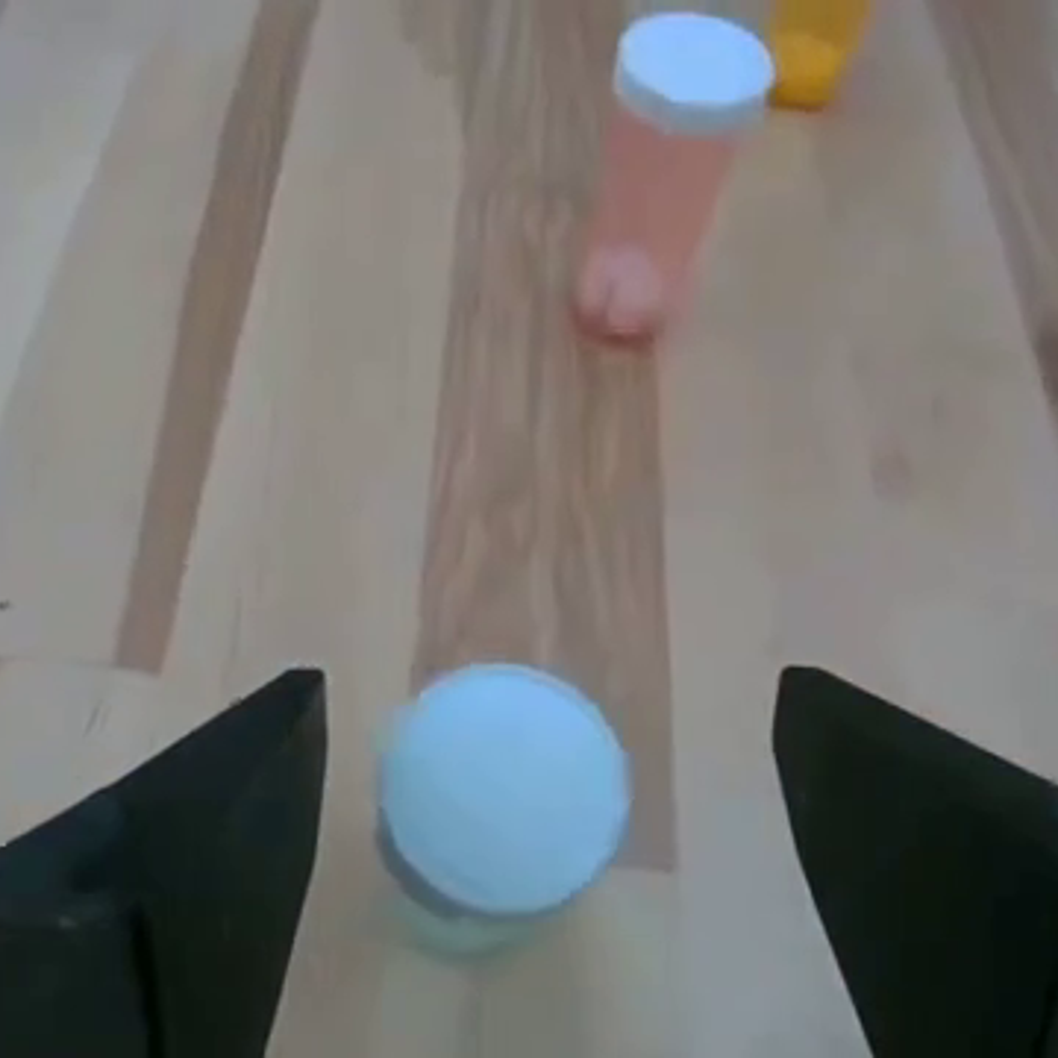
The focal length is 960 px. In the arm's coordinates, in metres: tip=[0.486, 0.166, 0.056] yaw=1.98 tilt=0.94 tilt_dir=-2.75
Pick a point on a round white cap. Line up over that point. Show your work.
Round white cap: pixel (504, 765)
Where the gripper would land: (525, 696)
Gap right in the image: about -0.003 m
Gap up in the image: about -0.010 m
Image right, in the arm's axes = (cos(yaw), sin(yaw)) = (cos(1.98), sin(1.98)) = (-0.398, 0.917)
Image up, in the arm's axes = (-sin(yaw), cos(yaw)) = (-0.917, -0.398)
Move = gap right * image right + gap up * image up = -0.003 * (-0.398, 0.917) + (-0.010) * (-0.917, -0.398) = (0.010, 0.001) m
Goal = tip + move = (0.486, 0.166) + (0.010, 0.001) = (0.496, 0.167) m
Distance to move = sqrt(0.010^2 + 0.001^2) = 0.010 m
Already lined up (within 0.02 m)? 0.010 < 0.02, so yes
